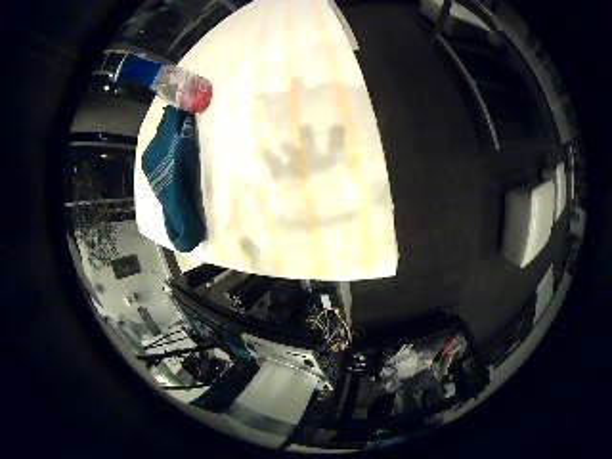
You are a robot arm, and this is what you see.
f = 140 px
- Find the distance between the pale table at (335, 220) and the camera. No need to be exact.
- Close to 0.17 m.
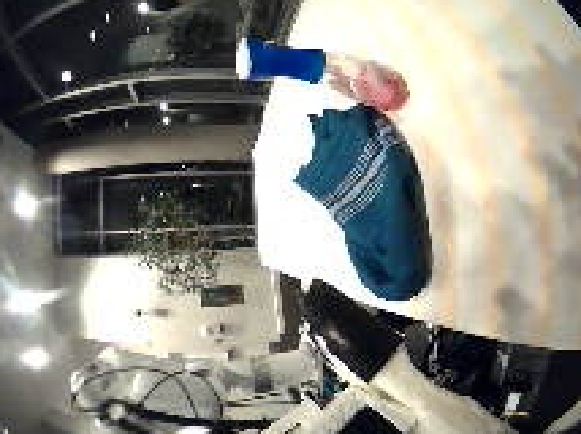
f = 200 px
- Find the distance between the potted plant at (177, 237) and the camera. No need to be exact.
- Close to 2.39 m.
